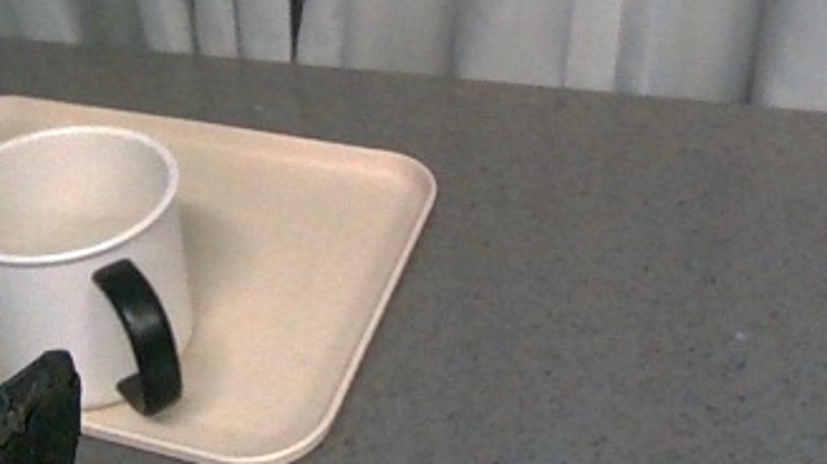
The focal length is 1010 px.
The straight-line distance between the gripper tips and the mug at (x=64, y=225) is 15.2 in.
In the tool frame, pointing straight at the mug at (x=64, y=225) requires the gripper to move down.
